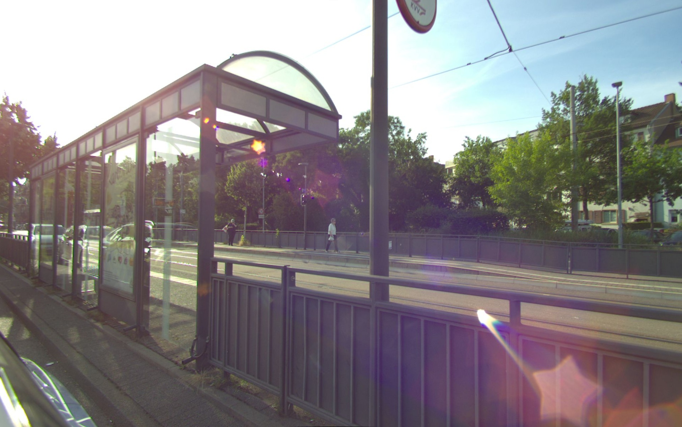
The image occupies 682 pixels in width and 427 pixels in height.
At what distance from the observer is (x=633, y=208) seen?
133ft

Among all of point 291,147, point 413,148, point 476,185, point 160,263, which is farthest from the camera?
point 413,148

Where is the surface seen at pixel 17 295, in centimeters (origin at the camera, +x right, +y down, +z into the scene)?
(-585, 149, 650)

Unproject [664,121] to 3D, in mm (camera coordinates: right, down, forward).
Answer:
(37606, -10115, 40513)

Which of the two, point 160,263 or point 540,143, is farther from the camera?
point 540,143

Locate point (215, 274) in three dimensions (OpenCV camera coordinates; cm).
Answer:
(-377, 190, 1108)

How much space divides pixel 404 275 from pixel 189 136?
869cm

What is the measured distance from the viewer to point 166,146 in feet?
11.6

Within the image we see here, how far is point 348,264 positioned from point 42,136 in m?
13.3

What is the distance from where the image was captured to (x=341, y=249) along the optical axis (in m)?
17.5

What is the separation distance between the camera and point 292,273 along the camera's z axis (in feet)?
38.2

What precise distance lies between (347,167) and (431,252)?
1667cm

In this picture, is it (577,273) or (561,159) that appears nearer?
(577,273)

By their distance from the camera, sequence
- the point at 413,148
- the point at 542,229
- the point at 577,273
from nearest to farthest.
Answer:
1. the point at 577,273
2. the point at 542,229
3. the point at 413,148

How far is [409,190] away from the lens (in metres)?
31.5

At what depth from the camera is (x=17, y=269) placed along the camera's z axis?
9.50m

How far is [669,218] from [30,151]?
175ft

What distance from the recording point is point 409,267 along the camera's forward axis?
11.8 m

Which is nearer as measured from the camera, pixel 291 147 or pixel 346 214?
pixel 291 147

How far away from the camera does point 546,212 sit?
21574mm

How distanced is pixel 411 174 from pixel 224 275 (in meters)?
24.7

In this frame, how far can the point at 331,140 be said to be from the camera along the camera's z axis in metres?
4.46

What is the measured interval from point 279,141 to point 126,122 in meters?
1.94
